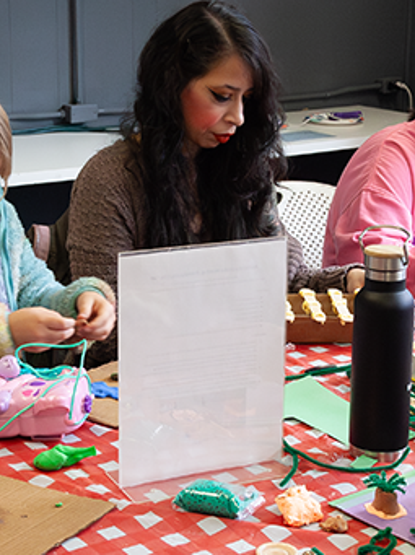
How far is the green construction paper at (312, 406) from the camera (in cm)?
149.6
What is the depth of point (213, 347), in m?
1.245
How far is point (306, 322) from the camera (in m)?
1.790
